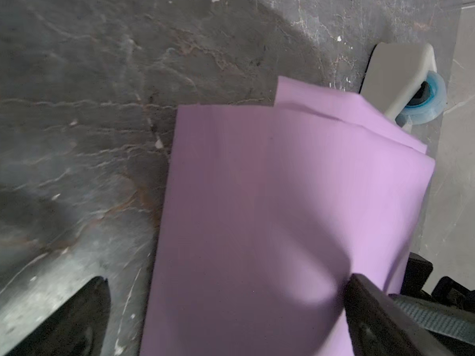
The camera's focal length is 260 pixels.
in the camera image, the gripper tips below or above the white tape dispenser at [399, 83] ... Below
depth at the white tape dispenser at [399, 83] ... 25 centimeters
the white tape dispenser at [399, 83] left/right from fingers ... Right 16 centimeters
